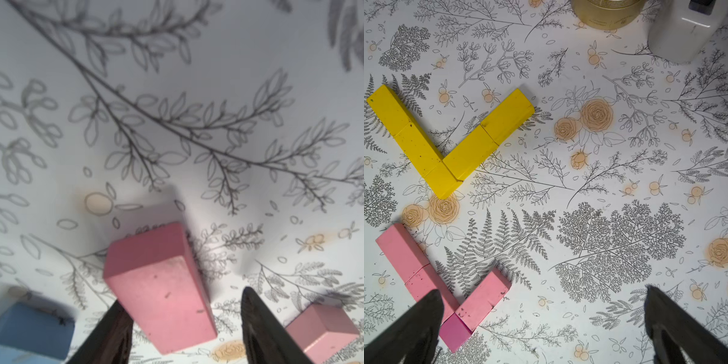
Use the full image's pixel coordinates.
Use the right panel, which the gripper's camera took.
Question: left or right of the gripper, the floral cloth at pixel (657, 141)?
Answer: right

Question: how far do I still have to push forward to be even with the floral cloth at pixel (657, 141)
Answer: 18.0 cm

